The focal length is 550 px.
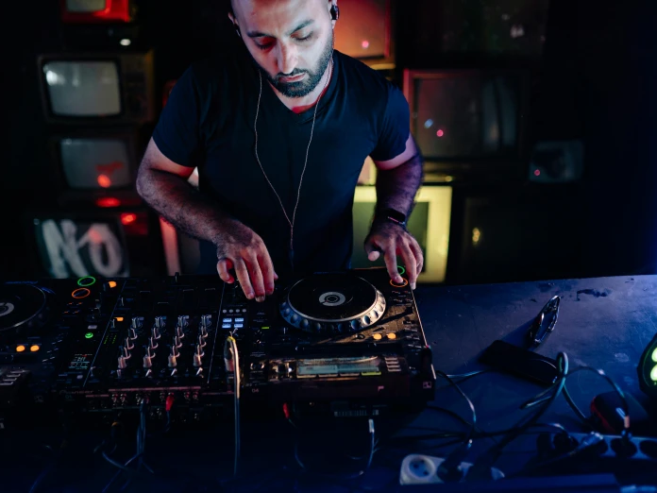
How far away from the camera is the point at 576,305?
1.62m

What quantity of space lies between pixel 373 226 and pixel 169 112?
2.62 ft

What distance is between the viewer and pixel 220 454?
3.78 feet

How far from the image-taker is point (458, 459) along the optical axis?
3.66 feet

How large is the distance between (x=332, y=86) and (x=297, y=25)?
0.33 metres

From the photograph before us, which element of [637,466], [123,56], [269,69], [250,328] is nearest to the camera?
[637,466]

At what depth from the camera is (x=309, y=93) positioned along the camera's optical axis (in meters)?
1.82

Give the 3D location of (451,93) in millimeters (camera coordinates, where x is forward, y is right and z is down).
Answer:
(2879, 644, -798)

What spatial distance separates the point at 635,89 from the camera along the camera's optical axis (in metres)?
3.08

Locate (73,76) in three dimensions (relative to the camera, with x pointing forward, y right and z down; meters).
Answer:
(2.77, -1.31, -0.88)

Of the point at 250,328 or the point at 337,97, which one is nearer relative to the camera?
the point at 250,328

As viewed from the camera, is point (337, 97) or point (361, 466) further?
point (337, 97)

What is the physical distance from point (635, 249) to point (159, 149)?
3.01m

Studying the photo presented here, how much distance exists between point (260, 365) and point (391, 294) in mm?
420

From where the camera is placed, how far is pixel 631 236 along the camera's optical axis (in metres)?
3.45

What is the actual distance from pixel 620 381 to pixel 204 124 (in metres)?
1.43

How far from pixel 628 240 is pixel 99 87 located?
323 cm

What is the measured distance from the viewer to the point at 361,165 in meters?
2.05

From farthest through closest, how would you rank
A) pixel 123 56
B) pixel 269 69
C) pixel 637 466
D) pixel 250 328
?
pixel 123 56 > pixel 269 69 > pixel 250 328 > pixel 637 466

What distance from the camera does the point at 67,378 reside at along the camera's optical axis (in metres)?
1.15

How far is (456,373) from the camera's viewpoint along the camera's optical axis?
138 cm

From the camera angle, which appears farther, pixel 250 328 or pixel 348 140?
pixel 348 140

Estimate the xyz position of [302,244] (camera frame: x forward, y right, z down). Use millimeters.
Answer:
(2049, -98, -9)
